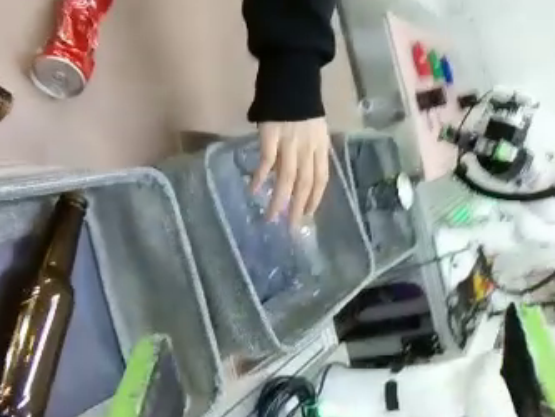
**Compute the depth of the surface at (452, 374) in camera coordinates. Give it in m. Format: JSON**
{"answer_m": 1.007}

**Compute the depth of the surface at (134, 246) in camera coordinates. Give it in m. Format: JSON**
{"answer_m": 0.540}

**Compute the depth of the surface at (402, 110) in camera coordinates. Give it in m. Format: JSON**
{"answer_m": 2.128}

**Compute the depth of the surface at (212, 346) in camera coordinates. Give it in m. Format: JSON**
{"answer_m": 0.527}

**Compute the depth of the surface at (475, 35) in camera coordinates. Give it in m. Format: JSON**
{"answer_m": 3.424}

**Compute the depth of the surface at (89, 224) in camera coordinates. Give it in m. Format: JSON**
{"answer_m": 0.528}

